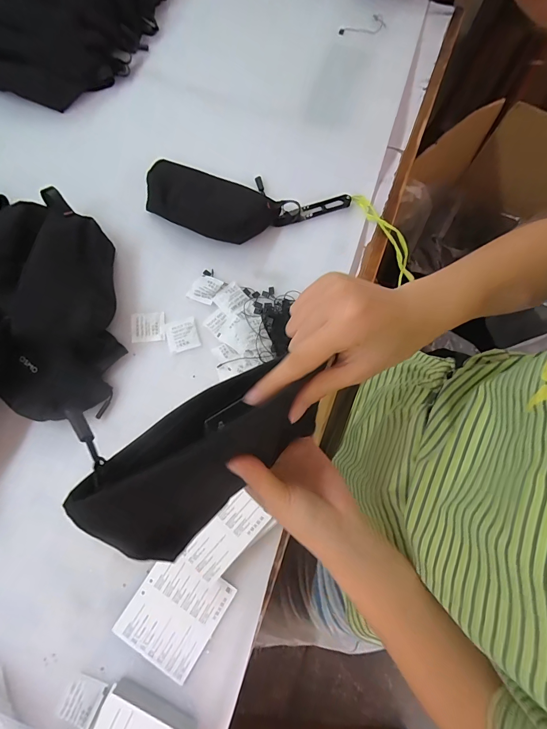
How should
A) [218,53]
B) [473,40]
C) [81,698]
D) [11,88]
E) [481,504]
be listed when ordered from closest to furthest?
[481,504] → [81,698] → [11,88] → [218,53] → [473,40]

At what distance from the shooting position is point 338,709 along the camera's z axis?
1.023 metres

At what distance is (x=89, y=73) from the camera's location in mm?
537

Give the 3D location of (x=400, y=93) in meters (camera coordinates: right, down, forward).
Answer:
(0.199, -0.424, 0.552)

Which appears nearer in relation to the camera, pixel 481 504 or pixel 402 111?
pixel 481 504

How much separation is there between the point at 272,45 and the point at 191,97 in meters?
0.157

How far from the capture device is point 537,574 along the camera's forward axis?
0.206 meters

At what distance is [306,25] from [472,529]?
751 millimetres

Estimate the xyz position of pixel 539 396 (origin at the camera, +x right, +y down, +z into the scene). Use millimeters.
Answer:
(185, 22, 246)

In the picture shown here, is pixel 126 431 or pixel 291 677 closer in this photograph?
pixel 126 431

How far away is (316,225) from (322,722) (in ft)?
4.342

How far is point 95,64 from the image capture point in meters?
0.533

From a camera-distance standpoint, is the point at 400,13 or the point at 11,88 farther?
the point at 400,13

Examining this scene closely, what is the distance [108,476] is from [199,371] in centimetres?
25.5

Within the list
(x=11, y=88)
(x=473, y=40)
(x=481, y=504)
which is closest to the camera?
(x=481, y=504)

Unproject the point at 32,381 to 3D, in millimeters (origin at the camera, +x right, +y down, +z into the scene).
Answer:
(-286, 20, 419)

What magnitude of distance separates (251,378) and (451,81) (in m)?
1.397

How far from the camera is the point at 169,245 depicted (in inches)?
18.75

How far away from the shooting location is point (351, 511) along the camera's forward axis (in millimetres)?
283

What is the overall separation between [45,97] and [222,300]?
0.438 meters

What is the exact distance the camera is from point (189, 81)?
1.939ft

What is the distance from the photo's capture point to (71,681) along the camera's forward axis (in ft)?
1.168

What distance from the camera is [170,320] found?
459 mm
